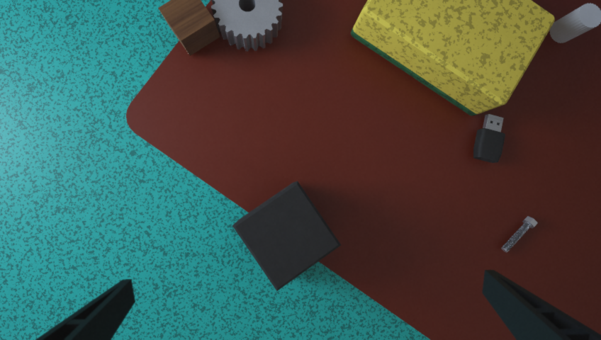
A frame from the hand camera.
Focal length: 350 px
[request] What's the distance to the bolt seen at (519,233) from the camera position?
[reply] 25.7 centimeters or so.
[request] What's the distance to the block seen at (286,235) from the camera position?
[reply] 20.3 centimeters or so.
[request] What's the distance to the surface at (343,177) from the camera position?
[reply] 25.4 centimeters or so.
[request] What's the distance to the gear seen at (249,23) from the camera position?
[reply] 23.2 centimeters or so.
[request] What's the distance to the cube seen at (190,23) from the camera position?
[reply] 22.5 centimeters or so.
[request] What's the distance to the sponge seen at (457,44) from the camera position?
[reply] 22.7 centimeters or so.
